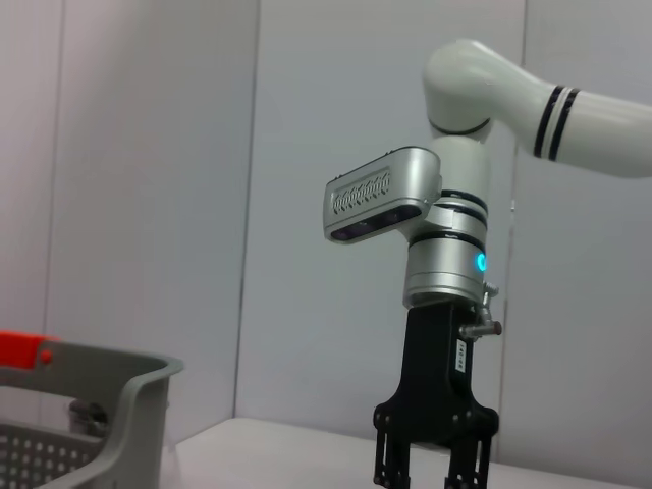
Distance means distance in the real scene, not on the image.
How far is pixel (641,216) located from pixel (268,271)? Reply in plain English. Answer: 0.524 meters or so.
What's the distance from my viewpoint to pixel (125,124)? Reply in plain English. Answer: Roughly 0.691 meters from the viewpoint.
As seen in the photo, which lies farther from the camera: pixel (77,59) or pixel (268,271)? Reply in plain English. Answer: Pixel (268,271) is more distant.
